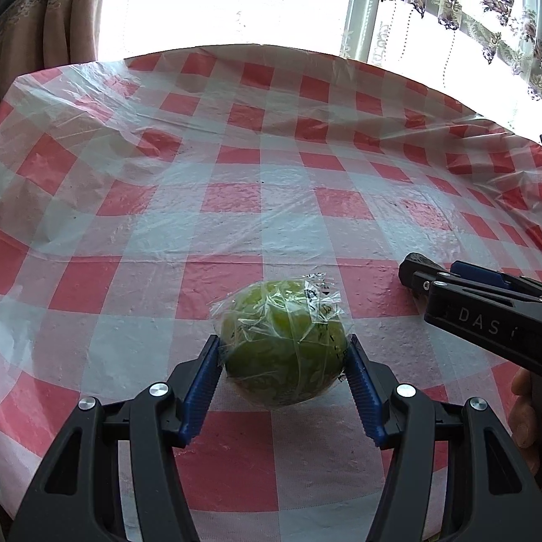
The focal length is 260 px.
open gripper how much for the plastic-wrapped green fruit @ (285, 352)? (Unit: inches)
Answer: 1.9 inches
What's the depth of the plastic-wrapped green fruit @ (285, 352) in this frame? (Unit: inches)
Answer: 3.6 inches
